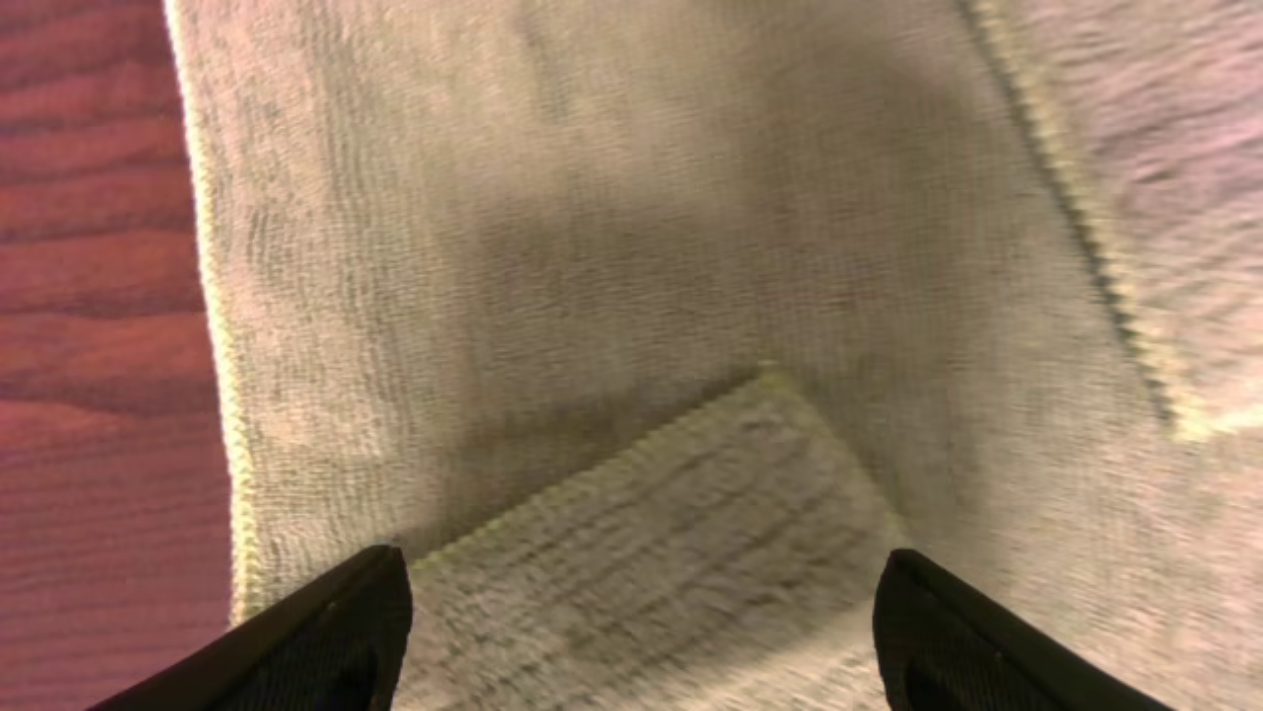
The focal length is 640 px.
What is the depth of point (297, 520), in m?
0.12
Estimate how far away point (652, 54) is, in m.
0.12
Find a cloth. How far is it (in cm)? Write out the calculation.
Position in the image: (559, 206)
Opposite edges: (218, 353), (1159, 353)
Size in the image = 1159 - 218 = 941 px
Actual size ≈ 17.0 cm
Distance = focal length × actual size / size in the image = 640 × 17.0 / 941 = 11.6 cm
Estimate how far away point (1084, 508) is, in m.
0.11
